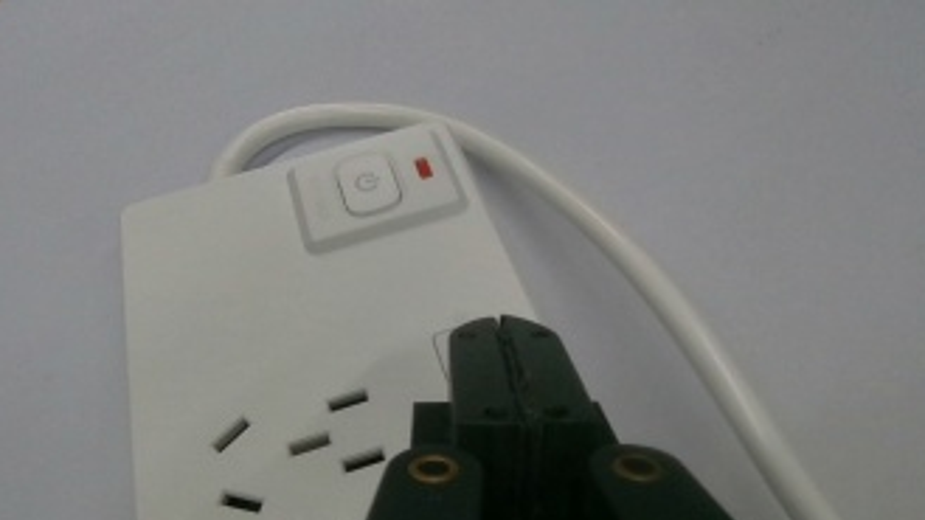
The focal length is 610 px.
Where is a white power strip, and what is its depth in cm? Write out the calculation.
Pixel: (299, 296)
Endpoints: (132, 413), (527, 301)
Apparent span = √((527 - 132)² + (413 - 301)²) = 411 px
Real span ≈ 8.4 cm
Depth = focal length × real span / apparent span = 610 × 8.4 / 411 = 12.5 cm
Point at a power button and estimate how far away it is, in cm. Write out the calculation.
Pixel: (369, 186)
Endpoints: (341, 193), (395, 175)
Apparent span = √((395 - 341)² + (193 - 175)²) = 57 px
Real span ≈ 1.3 cm
Depth = focal length × real span / apparent span = 610 × 1.3 / 57 = 13.9 cm
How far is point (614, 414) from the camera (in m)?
0.141
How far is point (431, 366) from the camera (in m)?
0.123
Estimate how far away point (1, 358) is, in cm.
16.0
